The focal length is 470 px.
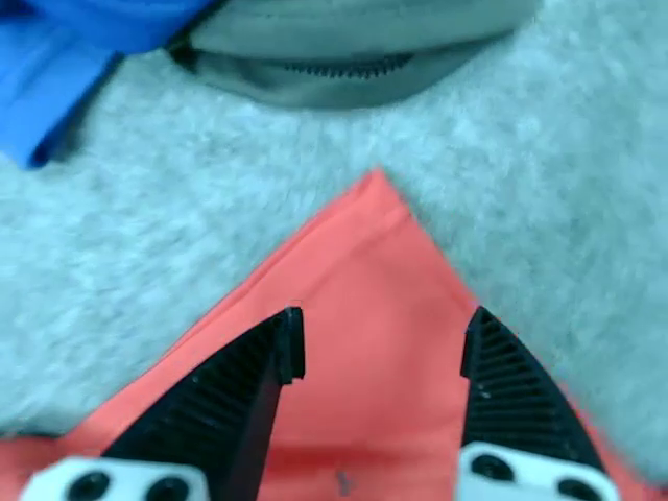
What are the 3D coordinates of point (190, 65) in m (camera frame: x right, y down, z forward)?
(-0.039, -0.053, 0.142)

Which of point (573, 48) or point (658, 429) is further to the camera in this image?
point (658, 429)

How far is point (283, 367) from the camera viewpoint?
4.66 inches

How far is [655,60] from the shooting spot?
146 millimetres

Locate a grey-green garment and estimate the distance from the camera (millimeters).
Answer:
[344,52], 126 millimeters

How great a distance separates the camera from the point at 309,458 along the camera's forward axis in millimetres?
195

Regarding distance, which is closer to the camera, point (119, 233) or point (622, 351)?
point (119, 233)

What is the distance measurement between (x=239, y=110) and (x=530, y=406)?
0.371ft

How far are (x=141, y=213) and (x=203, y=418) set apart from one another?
0.286ft

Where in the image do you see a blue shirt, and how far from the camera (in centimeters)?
(63, 63), 13.5 centimeters

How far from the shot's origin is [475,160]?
0.155 metres

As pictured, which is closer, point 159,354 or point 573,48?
point 573,48

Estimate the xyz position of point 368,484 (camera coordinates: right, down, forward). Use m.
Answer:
(0.020, 0.102, 0.202)

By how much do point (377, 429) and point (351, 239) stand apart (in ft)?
0.271

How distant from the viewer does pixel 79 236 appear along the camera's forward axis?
0.158 meters

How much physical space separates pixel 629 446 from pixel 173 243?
0.205 metres

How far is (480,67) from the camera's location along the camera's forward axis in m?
0.145

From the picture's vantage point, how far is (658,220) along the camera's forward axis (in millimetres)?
165

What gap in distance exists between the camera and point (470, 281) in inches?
6.70
